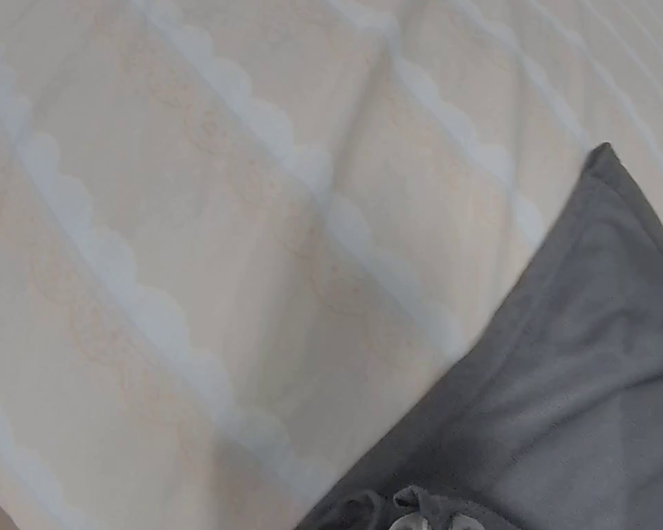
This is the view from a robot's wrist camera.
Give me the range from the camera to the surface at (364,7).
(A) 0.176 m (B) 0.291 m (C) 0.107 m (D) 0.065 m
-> (A) 0.176 m
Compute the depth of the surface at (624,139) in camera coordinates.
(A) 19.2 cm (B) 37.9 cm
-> (A) 19.2 cm
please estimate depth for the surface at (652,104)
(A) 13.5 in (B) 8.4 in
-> (B) 8.4 in
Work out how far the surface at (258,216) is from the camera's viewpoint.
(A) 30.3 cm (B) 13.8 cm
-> (B) 13.8 cm
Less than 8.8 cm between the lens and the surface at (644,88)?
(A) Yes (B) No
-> (B) No
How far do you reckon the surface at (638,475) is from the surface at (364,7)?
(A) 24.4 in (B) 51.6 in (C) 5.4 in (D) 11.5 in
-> (D) 11.5 in
